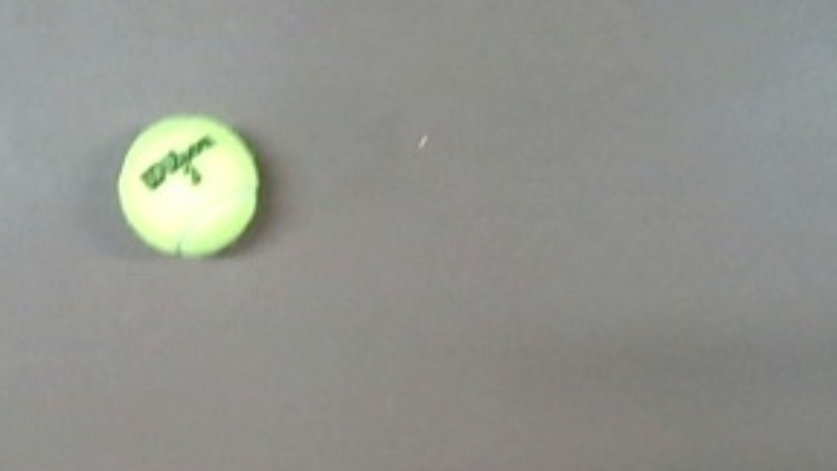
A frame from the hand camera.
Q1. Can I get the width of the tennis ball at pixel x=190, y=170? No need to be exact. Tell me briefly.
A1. Close to 0.07 meters.

